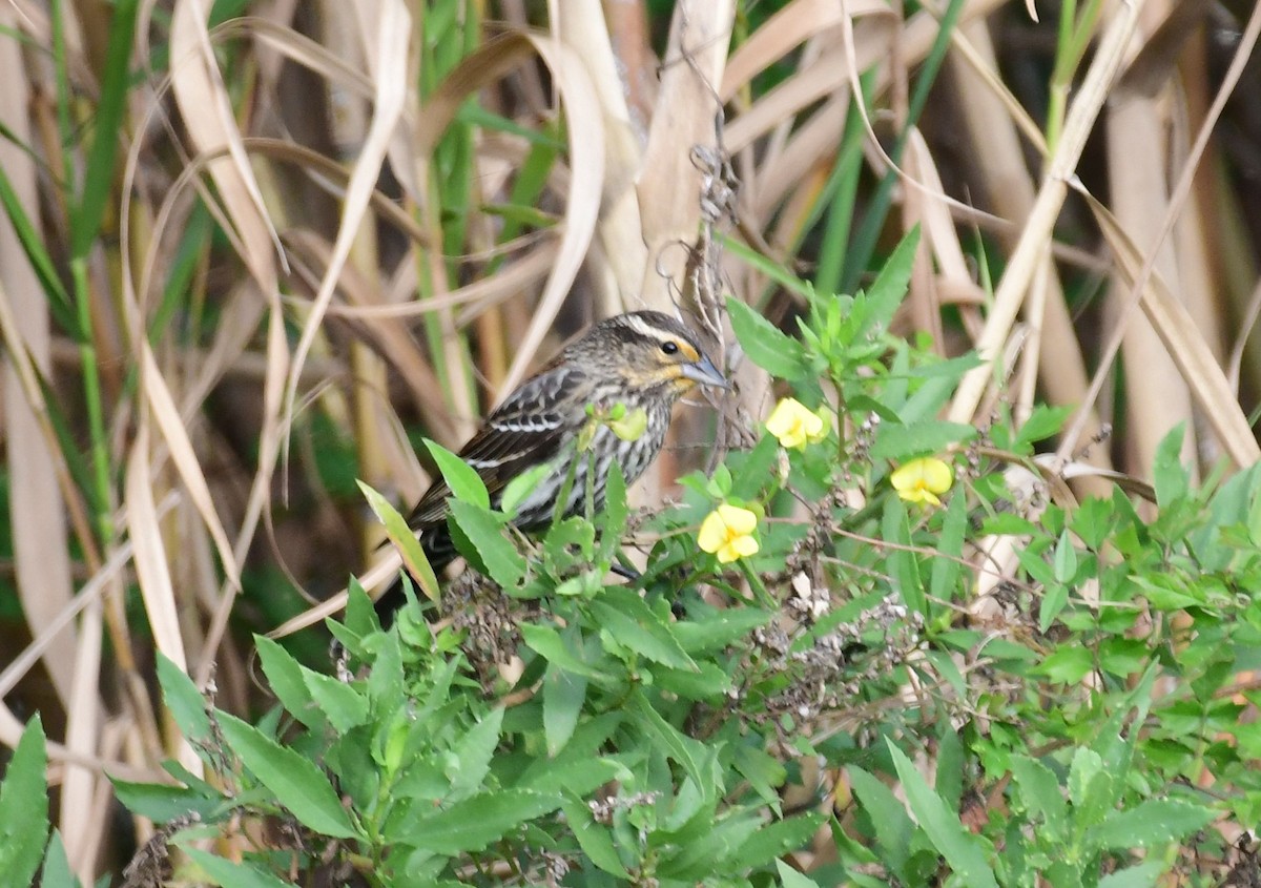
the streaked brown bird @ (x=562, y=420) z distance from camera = 0.901 meters.
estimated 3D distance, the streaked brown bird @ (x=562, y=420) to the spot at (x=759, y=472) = 0.335 meters.
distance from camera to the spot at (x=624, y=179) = 0.721 meters.
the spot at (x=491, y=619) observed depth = 0.567 meters.
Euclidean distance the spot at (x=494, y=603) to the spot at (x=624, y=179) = 0.199 meters.
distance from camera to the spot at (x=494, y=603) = 0.569 meters.
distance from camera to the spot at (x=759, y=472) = 0.572 meters.
